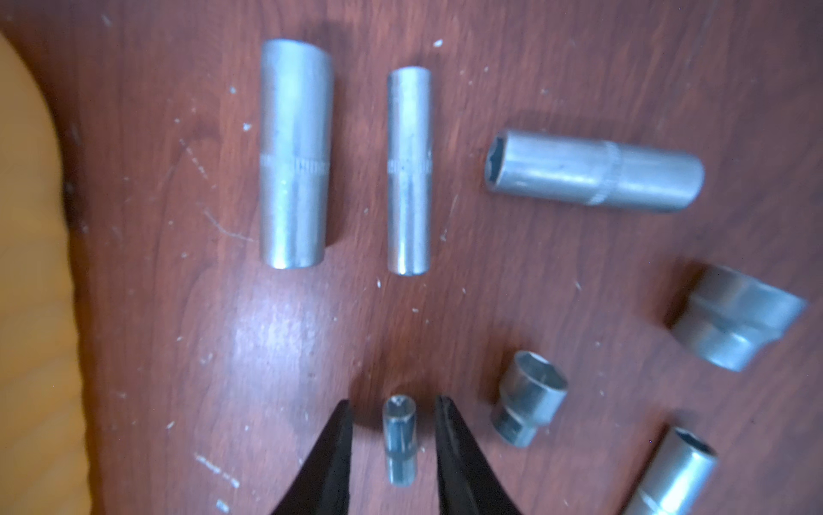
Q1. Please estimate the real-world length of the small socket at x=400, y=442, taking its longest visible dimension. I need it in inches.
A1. 1.2 in

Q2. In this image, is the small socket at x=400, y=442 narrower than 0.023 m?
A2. yes

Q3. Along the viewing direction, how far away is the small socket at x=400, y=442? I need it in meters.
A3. 0.092 m

